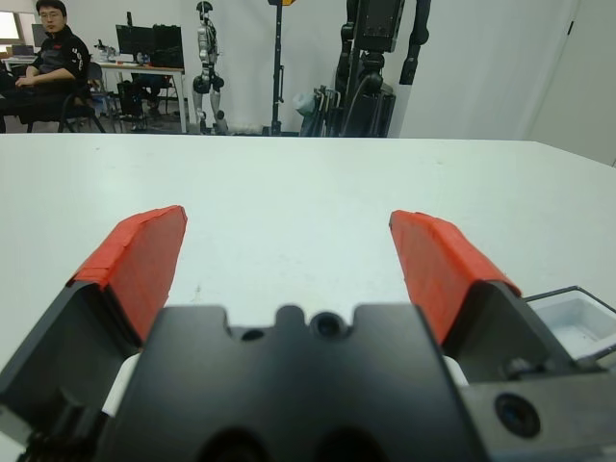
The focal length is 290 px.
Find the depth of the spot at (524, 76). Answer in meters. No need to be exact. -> 2.7 m.
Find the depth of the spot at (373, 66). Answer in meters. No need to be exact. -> 2.0 m.
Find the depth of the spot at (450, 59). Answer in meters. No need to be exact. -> 2.6 m.
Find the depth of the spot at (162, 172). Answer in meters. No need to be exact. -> 0.4 m.
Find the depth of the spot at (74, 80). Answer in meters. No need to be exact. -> 2.5 m.
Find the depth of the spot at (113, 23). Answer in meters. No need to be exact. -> 3.4 m.
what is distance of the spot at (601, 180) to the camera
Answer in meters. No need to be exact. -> 0.5 m.
